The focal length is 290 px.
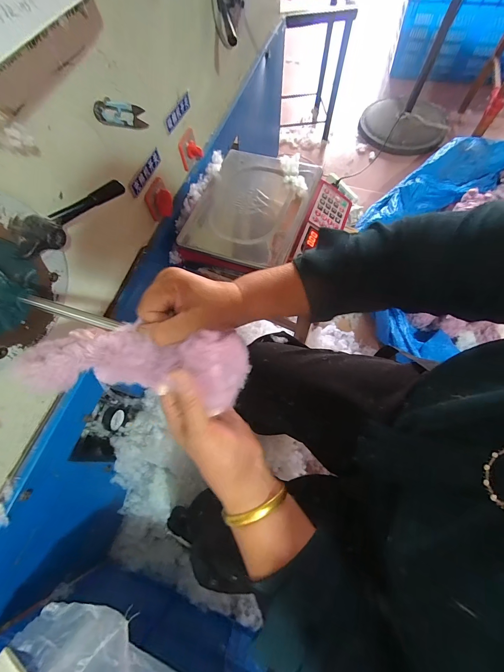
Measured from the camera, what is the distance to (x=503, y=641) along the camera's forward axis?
13.7cm

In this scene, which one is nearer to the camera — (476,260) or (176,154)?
(476,260)

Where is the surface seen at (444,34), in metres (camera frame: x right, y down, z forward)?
(0.974, -1.525, 1.487)

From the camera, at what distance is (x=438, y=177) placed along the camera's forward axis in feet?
3.996

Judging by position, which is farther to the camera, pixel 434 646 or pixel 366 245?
pixel 366 245

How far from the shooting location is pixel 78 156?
38.3cm

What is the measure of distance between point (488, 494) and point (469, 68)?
7.379 ft

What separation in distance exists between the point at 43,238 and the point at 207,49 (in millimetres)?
569

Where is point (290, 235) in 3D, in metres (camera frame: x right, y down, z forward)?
(0.079, -0.208, 0.607)

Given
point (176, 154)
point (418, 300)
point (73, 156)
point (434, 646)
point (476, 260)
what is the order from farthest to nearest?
point (176, 154)
point (73, 156)
point (418, 300)
point (476, 260)
point (434, 646)

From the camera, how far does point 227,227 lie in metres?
0.590

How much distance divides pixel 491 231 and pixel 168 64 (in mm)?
570

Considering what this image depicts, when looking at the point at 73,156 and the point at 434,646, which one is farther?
the point at 73,156

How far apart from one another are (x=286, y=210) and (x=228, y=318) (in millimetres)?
430

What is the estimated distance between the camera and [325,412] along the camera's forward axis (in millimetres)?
433

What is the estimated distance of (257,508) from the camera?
0.254 metres

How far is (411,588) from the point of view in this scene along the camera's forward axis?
0.196 m

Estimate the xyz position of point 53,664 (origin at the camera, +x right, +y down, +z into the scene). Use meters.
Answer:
(-0.259, 0.427, 0.382)

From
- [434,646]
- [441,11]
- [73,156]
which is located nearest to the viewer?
[434,646]

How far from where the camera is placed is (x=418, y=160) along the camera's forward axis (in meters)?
1.471

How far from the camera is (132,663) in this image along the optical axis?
15.58 inches

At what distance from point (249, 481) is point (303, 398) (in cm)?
20.2

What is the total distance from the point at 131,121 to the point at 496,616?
24.91 inches
